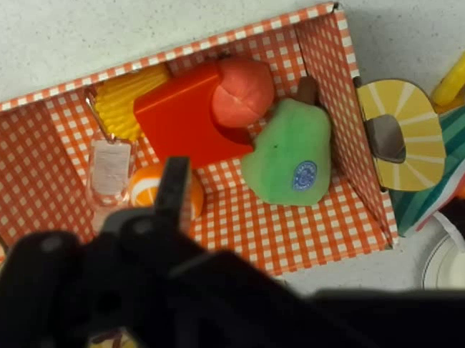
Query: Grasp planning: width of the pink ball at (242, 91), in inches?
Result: 1.8in.
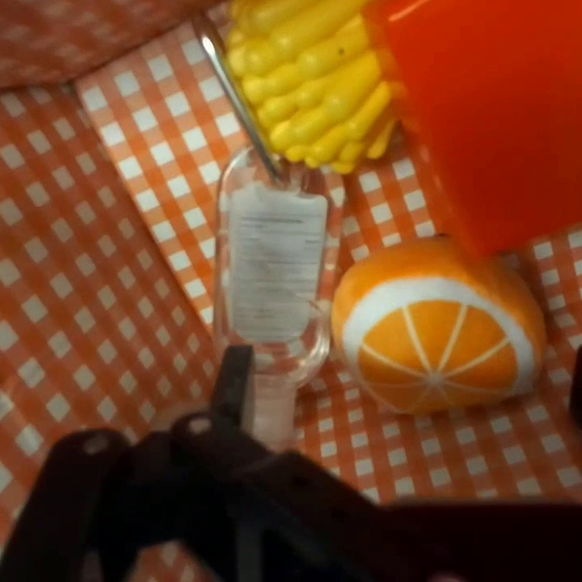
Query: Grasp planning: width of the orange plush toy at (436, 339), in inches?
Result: 2.3in.
